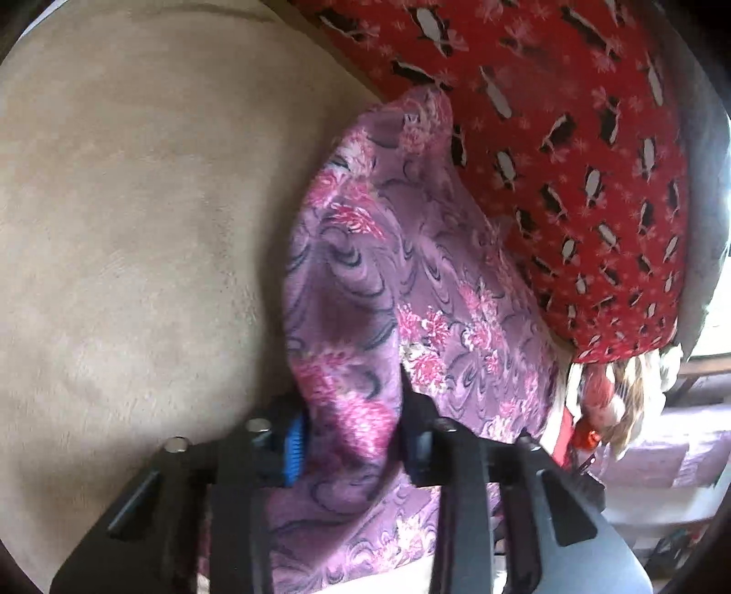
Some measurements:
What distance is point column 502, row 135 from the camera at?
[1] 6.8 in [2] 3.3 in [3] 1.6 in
1
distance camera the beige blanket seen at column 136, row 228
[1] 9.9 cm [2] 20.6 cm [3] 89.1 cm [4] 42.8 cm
1
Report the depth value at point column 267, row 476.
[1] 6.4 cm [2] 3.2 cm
1
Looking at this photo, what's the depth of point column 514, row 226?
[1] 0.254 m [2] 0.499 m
1
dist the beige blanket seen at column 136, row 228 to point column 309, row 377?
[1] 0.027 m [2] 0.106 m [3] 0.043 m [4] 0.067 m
2
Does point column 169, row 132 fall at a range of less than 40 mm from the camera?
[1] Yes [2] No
2
